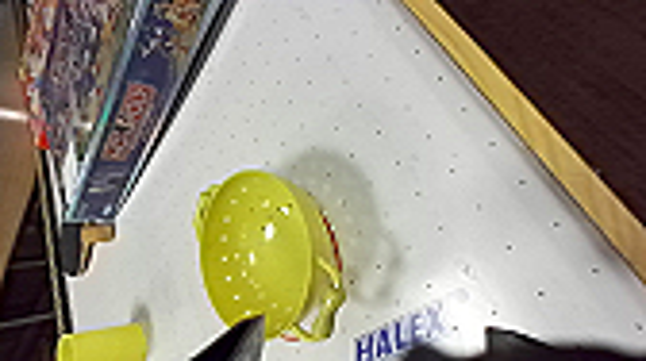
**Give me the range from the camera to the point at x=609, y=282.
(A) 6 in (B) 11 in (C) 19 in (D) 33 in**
(A) 6 in

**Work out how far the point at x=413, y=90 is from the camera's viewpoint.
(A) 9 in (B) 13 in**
(A) 9 in

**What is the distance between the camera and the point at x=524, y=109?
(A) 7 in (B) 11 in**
(A) 7 in

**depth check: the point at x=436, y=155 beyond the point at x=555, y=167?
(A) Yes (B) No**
(A) Yes

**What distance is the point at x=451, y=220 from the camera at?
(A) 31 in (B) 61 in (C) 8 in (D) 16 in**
(C) 8 in

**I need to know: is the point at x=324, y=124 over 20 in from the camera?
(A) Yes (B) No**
(B) No

